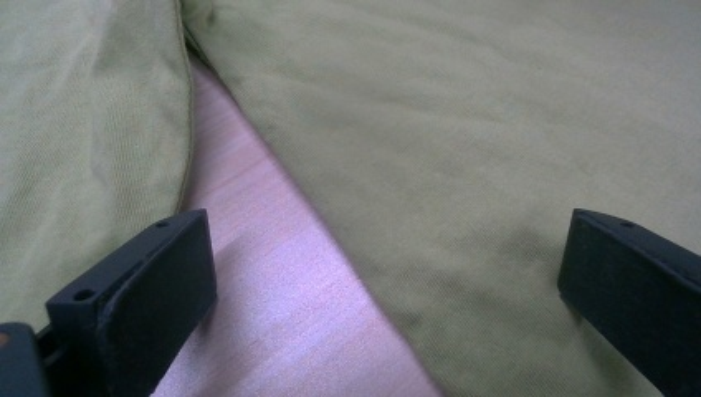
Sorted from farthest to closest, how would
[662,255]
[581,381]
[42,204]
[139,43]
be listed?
[139,43] → [42,204] → [581,381] → [662,255]

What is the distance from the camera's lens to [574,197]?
0.109m

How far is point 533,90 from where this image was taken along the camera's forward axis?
0.422 feet

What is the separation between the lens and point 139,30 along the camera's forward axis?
0.429 feet

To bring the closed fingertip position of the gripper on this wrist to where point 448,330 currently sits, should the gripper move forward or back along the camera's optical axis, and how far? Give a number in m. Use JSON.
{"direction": "back", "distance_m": 0.021}

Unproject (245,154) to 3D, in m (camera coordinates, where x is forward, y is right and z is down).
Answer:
(0.116, -0.034, -0.014)

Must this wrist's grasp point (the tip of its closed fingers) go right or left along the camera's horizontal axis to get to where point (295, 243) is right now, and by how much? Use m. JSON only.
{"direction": "left", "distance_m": 0.026}

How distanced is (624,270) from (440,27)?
11.3 cm

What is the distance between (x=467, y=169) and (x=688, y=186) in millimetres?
70

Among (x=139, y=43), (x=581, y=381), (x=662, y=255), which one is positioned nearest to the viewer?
(x=662, y=255)

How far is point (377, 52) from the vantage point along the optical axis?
13.6 centimetres

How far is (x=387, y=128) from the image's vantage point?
12.0cm

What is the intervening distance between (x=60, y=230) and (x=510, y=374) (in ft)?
0.417

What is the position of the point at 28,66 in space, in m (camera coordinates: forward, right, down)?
(0.131, -0.118, -0.048)

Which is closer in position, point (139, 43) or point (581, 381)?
point (581, 381)

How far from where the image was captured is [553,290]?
0.315 feet

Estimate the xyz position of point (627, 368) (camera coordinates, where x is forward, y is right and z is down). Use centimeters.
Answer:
(7.9, 6.2, 3.8)

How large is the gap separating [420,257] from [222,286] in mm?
55

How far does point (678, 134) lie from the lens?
12.1cm

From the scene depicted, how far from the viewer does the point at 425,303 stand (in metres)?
0.095

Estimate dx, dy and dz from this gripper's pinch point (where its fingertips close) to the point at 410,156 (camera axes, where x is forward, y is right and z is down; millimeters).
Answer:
(2, 9, -20)

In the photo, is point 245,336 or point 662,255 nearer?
point 662,255

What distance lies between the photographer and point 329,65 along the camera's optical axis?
132 millimetres

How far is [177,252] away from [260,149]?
0.055 meters

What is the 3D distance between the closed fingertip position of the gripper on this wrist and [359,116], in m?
0.036

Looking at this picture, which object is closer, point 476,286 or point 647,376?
point 647,376

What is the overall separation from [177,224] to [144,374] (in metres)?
0.028
